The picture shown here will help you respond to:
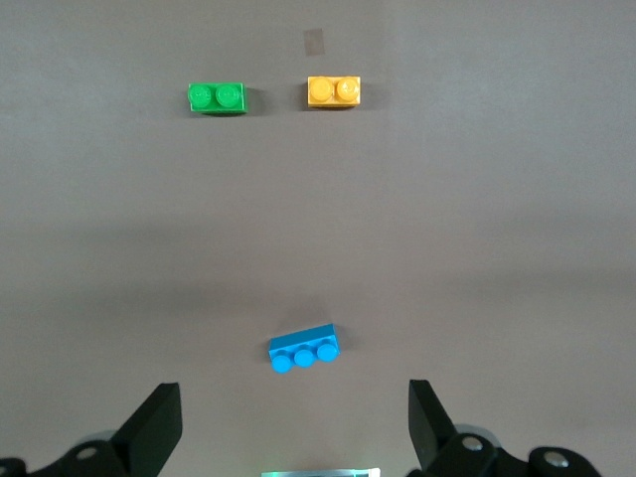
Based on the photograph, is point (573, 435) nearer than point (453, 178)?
No

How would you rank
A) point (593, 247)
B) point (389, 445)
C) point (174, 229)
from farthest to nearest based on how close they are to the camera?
point (389, 445) → point (593, 247) → point (174, 229)

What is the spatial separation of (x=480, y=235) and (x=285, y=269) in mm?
278

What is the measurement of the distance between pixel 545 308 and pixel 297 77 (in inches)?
19.09

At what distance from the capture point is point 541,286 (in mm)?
563

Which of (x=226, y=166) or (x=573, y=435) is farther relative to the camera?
(x=573, y=435)

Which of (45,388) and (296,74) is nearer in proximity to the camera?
(296,74)

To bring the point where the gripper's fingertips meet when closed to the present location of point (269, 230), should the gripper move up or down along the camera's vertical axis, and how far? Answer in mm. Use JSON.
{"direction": "up", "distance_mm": 80}

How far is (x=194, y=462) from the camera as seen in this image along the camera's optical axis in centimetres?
60.4

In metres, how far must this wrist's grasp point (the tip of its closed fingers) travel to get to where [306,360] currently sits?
0.364

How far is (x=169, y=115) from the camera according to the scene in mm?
486

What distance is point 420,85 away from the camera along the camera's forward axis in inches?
19.43

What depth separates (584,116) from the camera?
0.511 m

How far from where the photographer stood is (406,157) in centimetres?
51.3

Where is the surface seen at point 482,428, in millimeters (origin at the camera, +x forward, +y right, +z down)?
(615, 260, 300)

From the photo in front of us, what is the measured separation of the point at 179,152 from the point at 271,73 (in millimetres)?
156

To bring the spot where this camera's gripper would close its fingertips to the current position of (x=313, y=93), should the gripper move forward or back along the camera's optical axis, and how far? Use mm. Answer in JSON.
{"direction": "forward", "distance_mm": 280}

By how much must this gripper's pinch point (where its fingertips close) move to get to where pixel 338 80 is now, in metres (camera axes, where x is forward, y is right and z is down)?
(0.283, 0.030, -0.251)

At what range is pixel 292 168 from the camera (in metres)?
0.509

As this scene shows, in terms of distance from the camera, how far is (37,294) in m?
0.530

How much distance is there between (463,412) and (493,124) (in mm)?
438

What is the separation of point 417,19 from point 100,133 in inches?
16.71

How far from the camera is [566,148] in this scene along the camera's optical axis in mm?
519

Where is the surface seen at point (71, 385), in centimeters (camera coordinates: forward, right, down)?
(56.4, -36.9, 21.0)

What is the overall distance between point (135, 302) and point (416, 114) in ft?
1.517

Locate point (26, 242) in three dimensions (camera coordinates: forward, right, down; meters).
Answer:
(0.513, -0.396, 0.000)

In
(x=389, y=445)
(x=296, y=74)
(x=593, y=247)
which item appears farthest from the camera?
(x=389, y=445)
